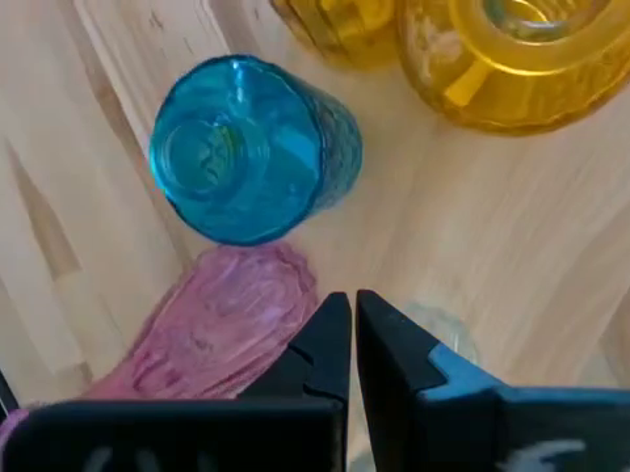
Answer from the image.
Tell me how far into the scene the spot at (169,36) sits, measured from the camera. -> 27.1 cm
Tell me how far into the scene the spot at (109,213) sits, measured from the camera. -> 30.9 cm
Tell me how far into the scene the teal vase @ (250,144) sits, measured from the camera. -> 12.8 cm
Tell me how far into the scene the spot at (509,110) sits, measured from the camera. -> 12.0 cm
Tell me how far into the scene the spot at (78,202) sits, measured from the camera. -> 31.4 cm
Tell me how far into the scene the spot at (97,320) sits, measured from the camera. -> 33.2 cm
